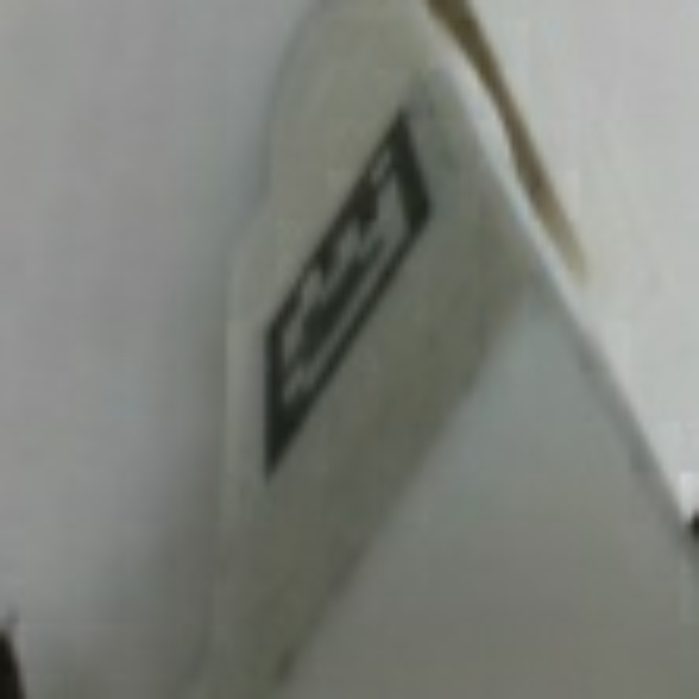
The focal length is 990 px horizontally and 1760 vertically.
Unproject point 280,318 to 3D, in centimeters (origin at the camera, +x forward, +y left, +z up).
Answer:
(10.4, 0.7, 0.2)

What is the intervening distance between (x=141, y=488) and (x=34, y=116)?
0.124 feet

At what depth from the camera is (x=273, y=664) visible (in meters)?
0.070

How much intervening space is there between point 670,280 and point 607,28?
0.075 feet

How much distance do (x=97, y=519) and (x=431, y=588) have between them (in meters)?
0.108

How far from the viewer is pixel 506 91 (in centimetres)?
13.3

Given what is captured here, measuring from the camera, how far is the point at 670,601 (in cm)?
7.0

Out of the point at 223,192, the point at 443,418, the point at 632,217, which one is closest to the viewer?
the point at 443,418

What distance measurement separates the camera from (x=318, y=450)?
0.264 feet

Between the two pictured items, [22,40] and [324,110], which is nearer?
[324,110]

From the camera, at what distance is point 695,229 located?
0.137 metres

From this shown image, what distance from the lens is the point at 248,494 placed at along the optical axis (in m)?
0.088

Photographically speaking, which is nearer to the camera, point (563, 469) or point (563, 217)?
point (563, 469)

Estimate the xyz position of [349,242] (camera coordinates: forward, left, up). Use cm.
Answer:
(9.7, 0.0, 0.6)

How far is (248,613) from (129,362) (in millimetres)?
89

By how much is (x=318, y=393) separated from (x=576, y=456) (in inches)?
1.05

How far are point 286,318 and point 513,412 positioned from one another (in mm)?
40

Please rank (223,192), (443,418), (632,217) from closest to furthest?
(443,418) < (632,217) < (223,192)

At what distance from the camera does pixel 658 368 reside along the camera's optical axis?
0.462 feet

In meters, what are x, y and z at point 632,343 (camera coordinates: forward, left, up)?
(0.140, -0.040, 0.000)

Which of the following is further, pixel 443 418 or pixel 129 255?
pixel 129 255

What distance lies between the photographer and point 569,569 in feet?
0.225

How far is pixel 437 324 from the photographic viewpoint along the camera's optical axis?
0.240 ft
